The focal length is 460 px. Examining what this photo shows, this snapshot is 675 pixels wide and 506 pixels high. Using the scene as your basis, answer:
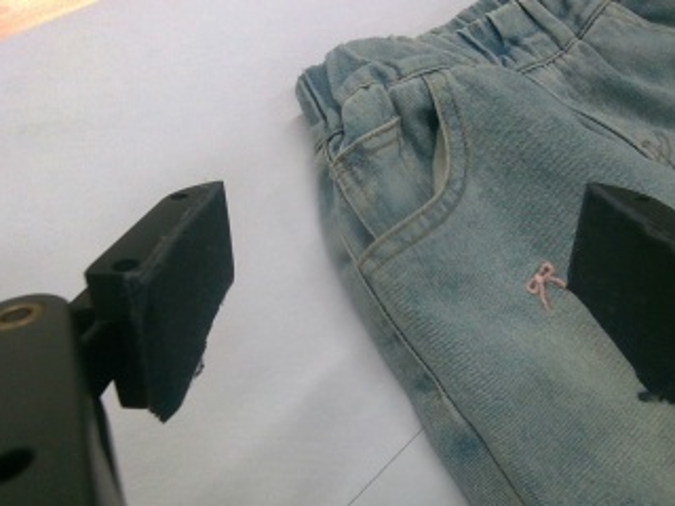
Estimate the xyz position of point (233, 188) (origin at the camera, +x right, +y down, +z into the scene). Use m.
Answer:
(-0.050, -0.031, 0.225)

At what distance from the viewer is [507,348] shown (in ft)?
0.61

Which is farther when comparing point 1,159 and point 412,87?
point 1,159

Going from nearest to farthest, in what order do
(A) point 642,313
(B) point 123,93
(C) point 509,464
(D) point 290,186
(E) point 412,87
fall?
(A) point 642,313
(C) point 509,464
(E) point 412,87
(D) point 290,186
(B) point 123,93

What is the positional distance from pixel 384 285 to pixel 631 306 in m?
0.12

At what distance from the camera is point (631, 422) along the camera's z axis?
0.574 feet

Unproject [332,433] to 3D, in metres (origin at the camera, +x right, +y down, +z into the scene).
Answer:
(-0.002, 0.068, 0.174)

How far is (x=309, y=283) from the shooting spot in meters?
0.20

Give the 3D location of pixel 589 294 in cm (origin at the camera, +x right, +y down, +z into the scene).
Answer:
(5.5, 0.9, 9.6)

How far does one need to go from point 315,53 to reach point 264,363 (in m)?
0.18

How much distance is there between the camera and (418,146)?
0.688 ft

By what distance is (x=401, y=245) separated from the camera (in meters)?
0.20

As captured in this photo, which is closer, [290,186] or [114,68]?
[290,186]

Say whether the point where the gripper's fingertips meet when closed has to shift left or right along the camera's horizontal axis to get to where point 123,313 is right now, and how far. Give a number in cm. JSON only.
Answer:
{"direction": "left", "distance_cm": 4.6}

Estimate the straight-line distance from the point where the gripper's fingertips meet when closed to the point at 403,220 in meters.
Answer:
0.09

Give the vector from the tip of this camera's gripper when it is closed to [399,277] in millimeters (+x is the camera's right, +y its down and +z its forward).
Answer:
(13, 15, 86)

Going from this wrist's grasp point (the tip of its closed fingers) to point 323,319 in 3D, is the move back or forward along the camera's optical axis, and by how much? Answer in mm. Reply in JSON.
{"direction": "forward", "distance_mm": 87}

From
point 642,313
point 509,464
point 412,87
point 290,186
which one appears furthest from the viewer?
point 290,186

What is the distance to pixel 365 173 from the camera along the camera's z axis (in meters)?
0.20

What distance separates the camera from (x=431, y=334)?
0.19 metres

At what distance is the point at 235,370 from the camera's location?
0.18 m

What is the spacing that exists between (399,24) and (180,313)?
0.26m

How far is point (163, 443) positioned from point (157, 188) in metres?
0.12

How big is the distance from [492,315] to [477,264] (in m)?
0.02

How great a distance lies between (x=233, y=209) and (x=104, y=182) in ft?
0.21

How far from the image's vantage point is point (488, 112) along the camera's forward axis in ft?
0.65

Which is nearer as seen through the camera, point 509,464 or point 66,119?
point 509,464
